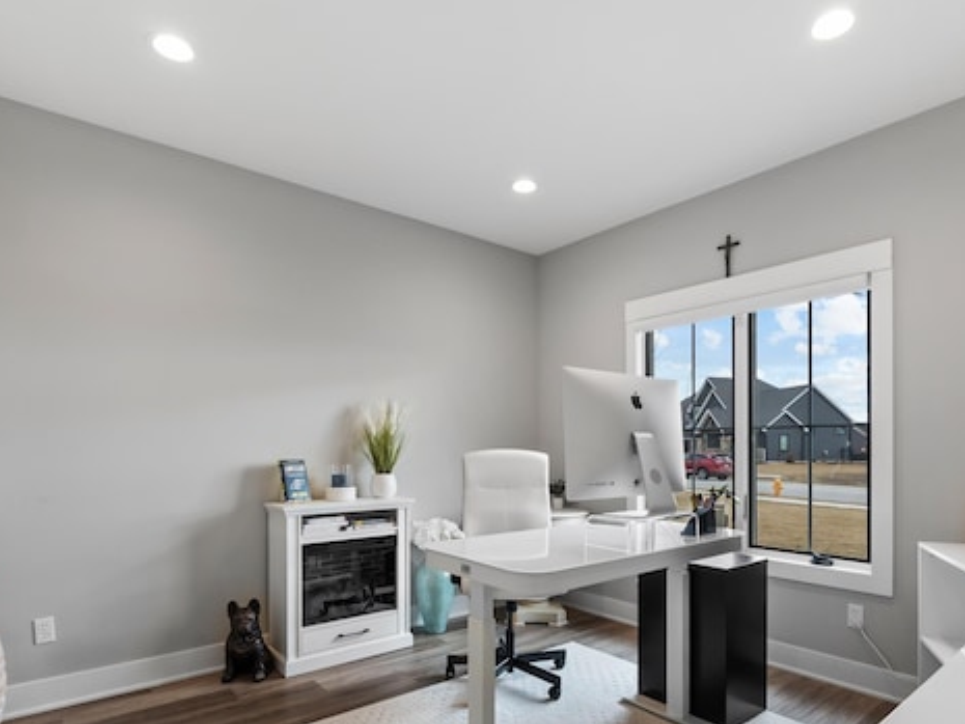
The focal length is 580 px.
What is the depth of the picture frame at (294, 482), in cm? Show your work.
Opposite edges: (291, 458), (297, 501)
Actual size: about 23.8 cm
Apparent size = sqrt((297 - 291)^2 + (501 - 458)^2) = 43 px
Depth = focal length * actual size / apparent size = 580 * 23.8 / 43 = 321.0 cm
